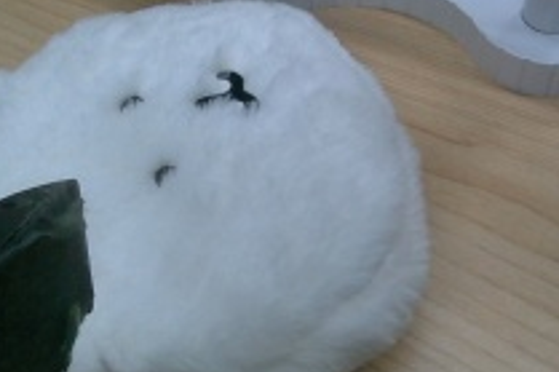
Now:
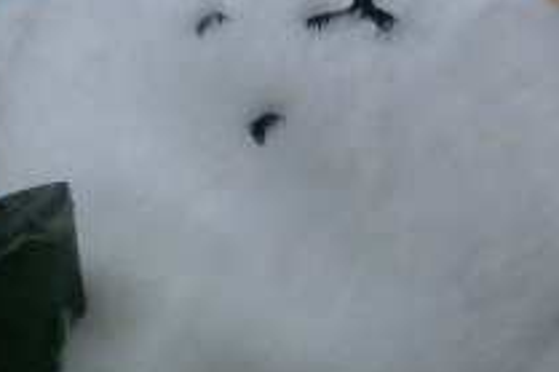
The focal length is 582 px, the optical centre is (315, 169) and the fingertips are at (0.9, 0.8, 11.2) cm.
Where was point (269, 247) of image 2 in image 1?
[158, 254]
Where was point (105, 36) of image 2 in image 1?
[53, 112]
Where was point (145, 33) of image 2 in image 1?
[82, 110]
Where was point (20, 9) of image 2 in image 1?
out of view
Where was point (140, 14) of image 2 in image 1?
[79, 97]
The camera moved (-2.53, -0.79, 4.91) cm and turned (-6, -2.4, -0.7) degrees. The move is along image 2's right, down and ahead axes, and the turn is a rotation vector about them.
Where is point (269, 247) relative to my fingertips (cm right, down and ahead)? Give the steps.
In image 1: (158, 254)
Lens distortion: small
Corrected for the turn = (158, 254) rotated by (6, 2.4, 0.7) degrees = (185, 190)
Parallax in x = 185 − 269 = -84 px
Pixels from centre = 185 − 315 = -130 px
Depth = (focal length × move right − pixels from centre × move ahead) ÷ parallax = (582 × (-2.53) − (-130) × 4.91) ÷ (-84) = (-1472.46 − (-638.3)) ÷ (-84) = -834.16 ÷ (-84) = 9.9 cm
Right of the camera = (x − centre x) × depth ÷ focal length = (269 − 315) × 9.9 ÷ 582 = -0.8 cm
Down from the camera = (y − centre y) × depth ÷ focal length = (247 − 169) × 9.9 ÷ 582 = 1.3 cm
Offset = (right, down, depth) − fingertips = (-0.8, 1.3, 9.9) − (0.9, 0.8, 11.2) = (-1.7, 0.5, -1.3) cm
Between the fingers? yes
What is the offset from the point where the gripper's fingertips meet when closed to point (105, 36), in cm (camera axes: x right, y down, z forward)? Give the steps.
In image 1: (53, 112)
Lens distortion: small, but the shift is too small to rely on once the turn is undone
Depth by eye ≈ 11.8 cm
Right of the camera = (x − centre x) × depth ÷ focal length = (105 − 315) × 11.8 ÷ 582 = -4.3 cm
Down from the camera = (y − centre y) × depth ÷ focal length = (36 − 169) × 11.8 ÷ 582 = -2.7 cm
Offset = (right, down, depth) − fingertips = (-4.3, -2.7, 11.8) − (0.9, 0.8, 11.2) = (-5.2, -3.5, 0.6) cm
Between the fingers? no
